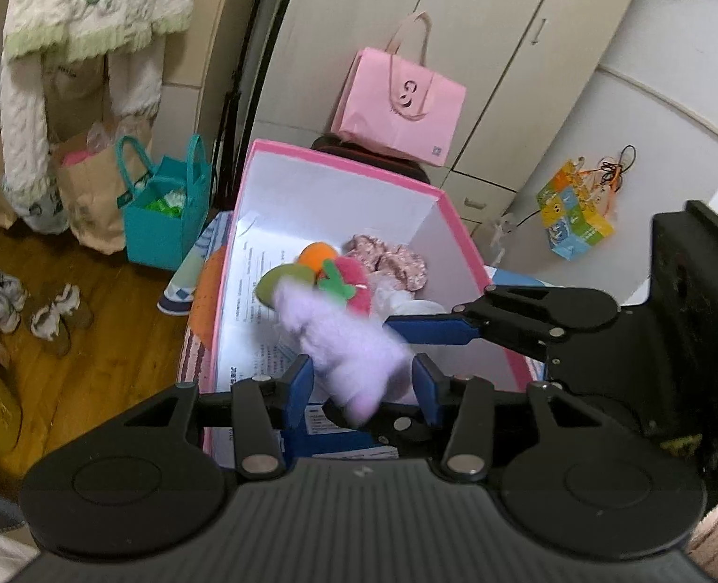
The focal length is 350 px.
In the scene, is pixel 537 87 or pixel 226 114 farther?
pixel 226 114

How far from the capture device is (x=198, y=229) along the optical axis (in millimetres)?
917

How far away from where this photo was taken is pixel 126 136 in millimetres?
700

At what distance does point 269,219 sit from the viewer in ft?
1.15

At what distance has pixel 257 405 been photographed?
8.8 cm

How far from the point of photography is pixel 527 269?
1.19 metres

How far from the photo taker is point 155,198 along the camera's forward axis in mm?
821

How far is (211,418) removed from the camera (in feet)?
0.29

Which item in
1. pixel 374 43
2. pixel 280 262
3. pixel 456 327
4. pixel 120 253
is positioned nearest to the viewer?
pixel 456 327

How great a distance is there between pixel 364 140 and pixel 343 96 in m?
0.13

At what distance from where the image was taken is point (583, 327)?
147 millimetres

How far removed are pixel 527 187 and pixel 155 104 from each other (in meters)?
1.36

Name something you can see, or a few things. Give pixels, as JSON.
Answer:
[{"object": "fluffy lilac plush toy", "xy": [352, 353]}]

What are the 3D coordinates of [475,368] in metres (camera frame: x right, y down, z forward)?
(0.094, 0.063, 0.271)

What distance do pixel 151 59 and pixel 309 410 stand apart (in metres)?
1.02

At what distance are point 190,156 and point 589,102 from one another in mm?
1307

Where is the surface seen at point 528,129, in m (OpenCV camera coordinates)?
(0.600, -0.566, 1.039)

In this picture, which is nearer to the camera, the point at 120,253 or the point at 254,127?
the point at 254,127
